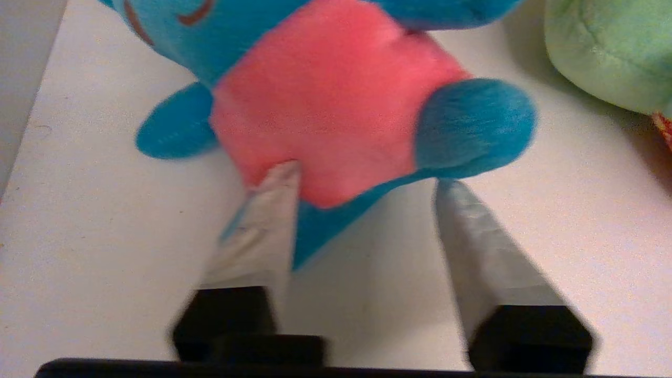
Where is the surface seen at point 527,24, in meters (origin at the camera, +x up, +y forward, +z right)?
(0.099, 0.198, 0.112)

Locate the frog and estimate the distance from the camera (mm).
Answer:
(604, 52), 156 mm

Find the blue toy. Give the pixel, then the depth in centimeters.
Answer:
(336, 95), 12.2 centimeters

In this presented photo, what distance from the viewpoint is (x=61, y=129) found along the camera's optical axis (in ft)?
0.52

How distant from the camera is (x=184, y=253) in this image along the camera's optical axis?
13.8 centimetres

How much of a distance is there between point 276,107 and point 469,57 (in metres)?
0.12

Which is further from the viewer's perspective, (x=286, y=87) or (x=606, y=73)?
(x=606, y=73)

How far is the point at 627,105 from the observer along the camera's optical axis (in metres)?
0.17

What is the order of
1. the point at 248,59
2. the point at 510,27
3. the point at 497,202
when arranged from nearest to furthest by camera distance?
the point at 248,59 → the point at 497,202 → the point at 510,27

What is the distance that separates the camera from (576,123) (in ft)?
0.57

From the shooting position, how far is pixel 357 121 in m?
0.12

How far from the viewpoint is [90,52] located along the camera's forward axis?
0.569 feet

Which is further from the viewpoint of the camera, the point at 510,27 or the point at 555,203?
the point at 510,27

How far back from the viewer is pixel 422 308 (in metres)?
0.14

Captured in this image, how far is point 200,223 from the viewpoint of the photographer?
0.14 m

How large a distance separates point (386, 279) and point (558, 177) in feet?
0.32

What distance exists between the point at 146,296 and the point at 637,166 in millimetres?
233

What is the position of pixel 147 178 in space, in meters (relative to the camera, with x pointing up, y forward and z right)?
(0.007, 0.149, -0.083)

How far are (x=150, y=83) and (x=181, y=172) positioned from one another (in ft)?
0.18
